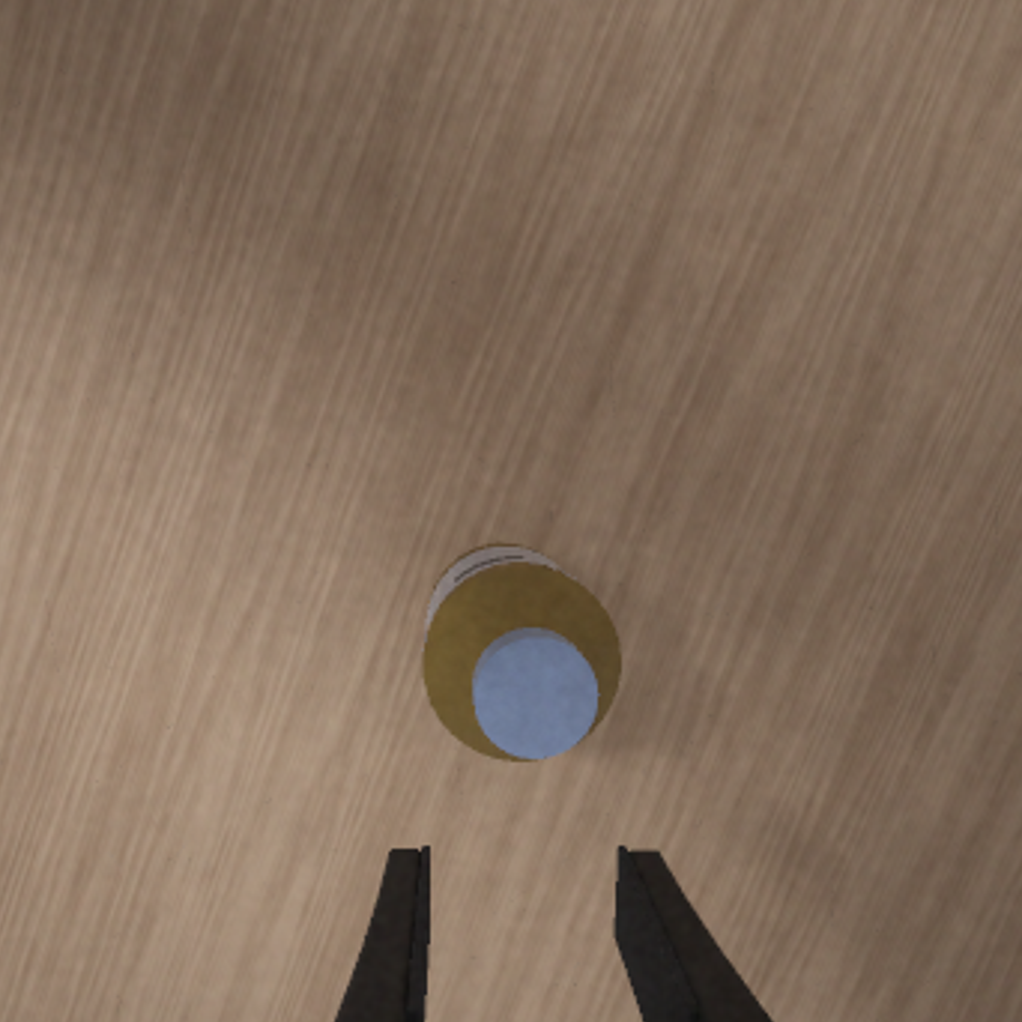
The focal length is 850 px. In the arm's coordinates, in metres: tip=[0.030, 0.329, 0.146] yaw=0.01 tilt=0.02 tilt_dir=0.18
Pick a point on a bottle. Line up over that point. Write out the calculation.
Bottle: pixel (521, 667)
Spot straight below the gripper: (489, 715)
Gap right in the image: about 0.007 m
Gap up in the image: about 0.011 m
Image right, in the arm's axes = (cos(yaw), sin(yaw)) = (cos(0.01), sin(0.01)) = (1.000, 0.010)
Image up, in the arm's axes = (-sin(yaw), cos(yaw)) = (-0.010, 1.000)
Move = gap right * image right + gap up * image up = 0.007 * (1.000, 0.010) + 0.011 * (-0.010, 1.000) = (0.007, 0.011) m
Goal = tip + move = (0.030, 0.329) + (0.007, 0.011) = (0.037, 0.340) m
Distance to move = sqrt(0.007^2 + 0.011^2) = 0.013 m
Already lined up (within 0.02 m)? 0.013 < 0.02, so yes
